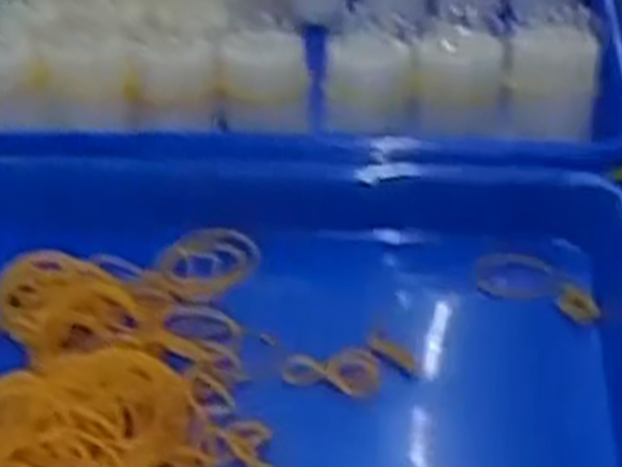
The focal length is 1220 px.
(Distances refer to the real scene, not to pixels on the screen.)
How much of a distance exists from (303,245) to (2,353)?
0.140 meters

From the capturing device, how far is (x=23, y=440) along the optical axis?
392mm

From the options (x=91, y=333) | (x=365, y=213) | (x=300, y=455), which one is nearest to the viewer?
(x=300, y=455)

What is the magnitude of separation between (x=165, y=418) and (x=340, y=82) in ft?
0.608

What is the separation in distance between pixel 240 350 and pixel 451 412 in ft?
0.273

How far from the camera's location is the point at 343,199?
1.707ft

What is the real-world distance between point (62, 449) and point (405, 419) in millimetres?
117

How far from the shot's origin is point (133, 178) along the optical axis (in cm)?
53.6

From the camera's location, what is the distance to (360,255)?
0.532 meters

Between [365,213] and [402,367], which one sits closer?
[402,367]

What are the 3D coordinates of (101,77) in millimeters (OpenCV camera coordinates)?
(-94, -69, 544)

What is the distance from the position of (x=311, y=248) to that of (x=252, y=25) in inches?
4.03

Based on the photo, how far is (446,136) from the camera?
0.525 meters

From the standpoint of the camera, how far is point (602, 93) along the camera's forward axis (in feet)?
1.752

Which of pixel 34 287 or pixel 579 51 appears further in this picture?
pixel 579 51

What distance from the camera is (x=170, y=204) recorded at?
0.532 metres

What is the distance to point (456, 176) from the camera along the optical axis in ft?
1.673

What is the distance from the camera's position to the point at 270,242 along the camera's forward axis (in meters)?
0.532

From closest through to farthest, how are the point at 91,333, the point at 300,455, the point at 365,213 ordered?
the point at 300,455, the point at 91,333, the point at 365,213

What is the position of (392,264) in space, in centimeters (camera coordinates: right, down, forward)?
(3.6, 1.3, 53.6)

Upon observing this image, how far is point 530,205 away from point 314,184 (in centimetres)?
9.1

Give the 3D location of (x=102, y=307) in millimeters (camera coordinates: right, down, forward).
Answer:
(-78, 28, 460)

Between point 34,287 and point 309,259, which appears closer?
point 34,287
